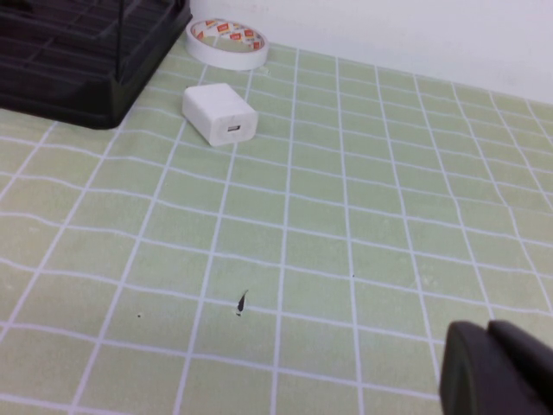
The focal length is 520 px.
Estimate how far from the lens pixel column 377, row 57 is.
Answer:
The camera is 67.5cm from pixel column 377, row 57.
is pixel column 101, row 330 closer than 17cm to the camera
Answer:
No.
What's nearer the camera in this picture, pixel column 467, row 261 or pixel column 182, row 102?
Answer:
Pixel column 467, row 261 is closer.
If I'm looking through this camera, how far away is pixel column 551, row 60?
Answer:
The camera is 66.6cm from pixel column 551, row 60.
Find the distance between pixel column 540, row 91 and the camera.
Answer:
Around 69.1cm.
